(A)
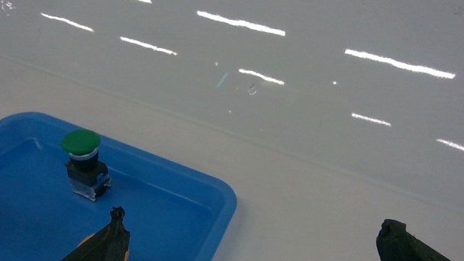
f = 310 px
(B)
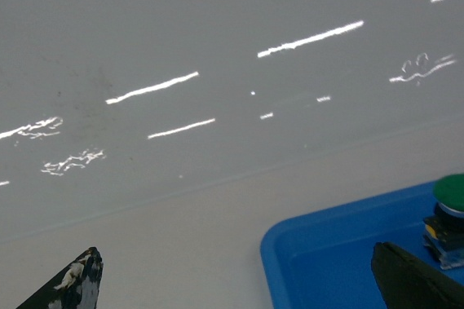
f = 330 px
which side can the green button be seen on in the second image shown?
right
